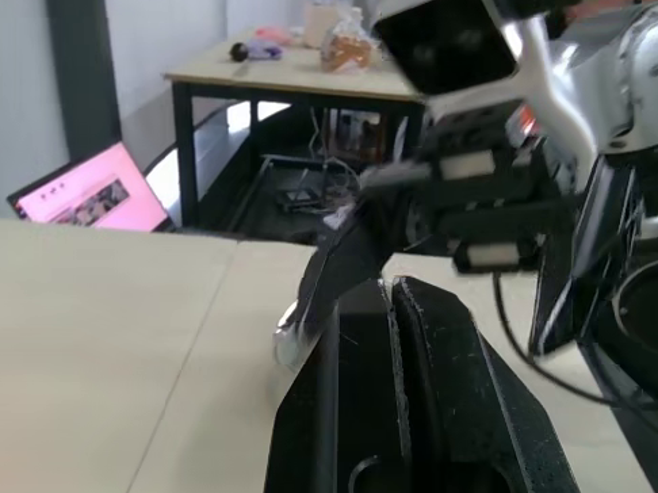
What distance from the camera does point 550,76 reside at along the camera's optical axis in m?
0.179

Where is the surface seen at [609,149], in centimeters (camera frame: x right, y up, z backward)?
(13.8, 4.8, -25.9)

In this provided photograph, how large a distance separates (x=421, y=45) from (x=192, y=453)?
1.118ft

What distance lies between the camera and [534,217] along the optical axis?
0.189m

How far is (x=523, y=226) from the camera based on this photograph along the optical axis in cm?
19.1

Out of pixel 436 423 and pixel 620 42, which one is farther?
pixel 620 42

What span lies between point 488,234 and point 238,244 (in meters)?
0.523

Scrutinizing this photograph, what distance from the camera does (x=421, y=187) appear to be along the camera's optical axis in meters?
0.206

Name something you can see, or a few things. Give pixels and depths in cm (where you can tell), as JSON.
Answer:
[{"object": "laptop", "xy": [95, 188], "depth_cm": 96.8}, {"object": "dark-framed desk", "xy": [283, 65]}]

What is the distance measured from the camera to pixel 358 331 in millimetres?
74

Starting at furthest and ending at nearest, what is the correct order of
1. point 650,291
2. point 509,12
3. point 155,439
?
point 155,439 > point 650,291 > point 509,12

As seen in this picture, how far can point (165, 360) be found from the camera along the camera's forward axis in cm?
48.3

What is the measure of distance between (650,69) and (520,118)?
0.292 feet

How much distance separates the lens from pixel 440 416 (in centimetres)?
6.1

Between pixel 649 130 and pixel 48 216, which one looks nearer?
pixel 649 130

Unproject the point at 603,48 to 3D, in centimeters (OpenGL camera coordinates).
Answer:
(11.6, 8.4, -22.3)

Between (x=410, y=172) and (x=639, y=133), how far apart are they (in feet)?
0.412

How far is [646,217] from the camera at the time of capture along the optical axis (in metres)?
0.286
